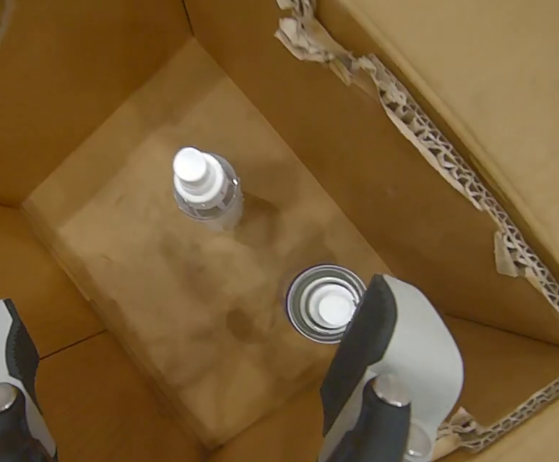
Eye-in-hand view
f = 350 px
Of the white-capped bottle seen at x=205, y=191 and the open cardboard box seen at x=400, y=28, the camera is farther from the white-capped bottle.
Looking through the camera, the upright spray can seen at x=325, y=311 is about 28.4 centimetres away.
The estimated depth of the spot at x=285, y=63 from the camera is 19.5 centimetres.
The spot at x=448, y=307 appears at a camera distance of 23.7 centimetres.
